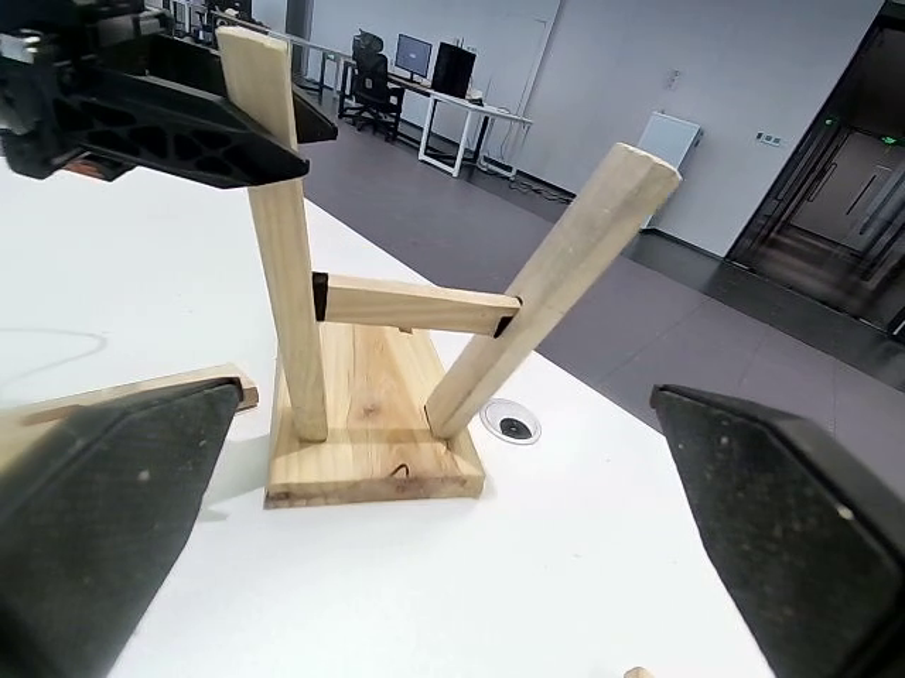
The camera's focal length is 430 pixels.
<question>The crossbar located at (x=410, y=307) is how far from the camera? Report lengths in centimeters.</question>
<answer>Around 22.7 centimeters</answer>
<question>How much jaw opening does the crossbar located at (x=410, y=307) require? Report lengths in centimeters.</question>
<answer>Around 2.5 centimeters</answer>
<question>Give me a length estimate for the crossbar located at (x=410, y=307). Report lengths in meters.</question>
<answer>Around 0.107 meters</answer>
